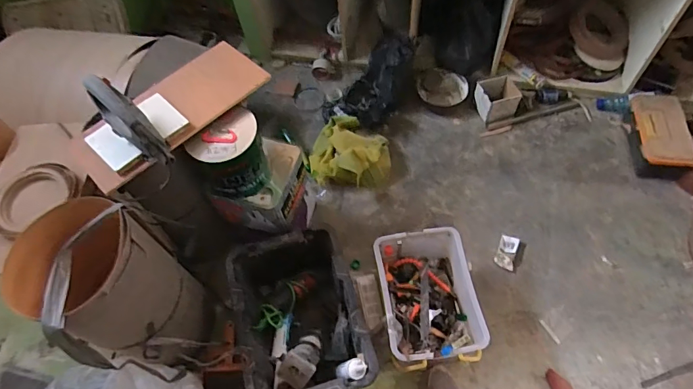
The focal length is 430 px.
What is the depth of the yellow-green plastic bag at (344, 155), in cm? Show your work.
Edges: (308, 157), (390, 157)
True size: about 30.5 cm
Apparent size = 390 - 308 = 82 px
Depth = focal length * true size / apparent size = 430 * 30.5 / 82 = 159.9 cm
